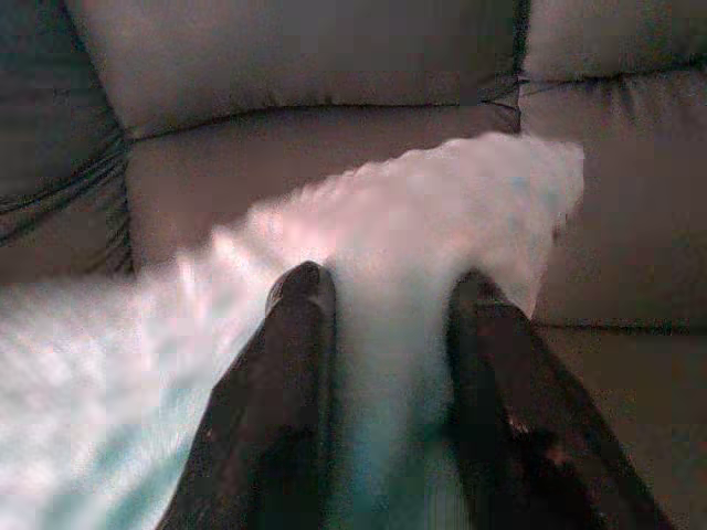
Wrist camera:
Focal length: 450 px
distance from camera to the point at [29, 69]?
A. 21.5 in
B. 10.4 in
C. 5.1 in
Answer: A
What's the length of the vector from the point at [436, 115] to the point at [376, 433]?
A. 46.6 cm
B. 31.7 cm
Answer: A
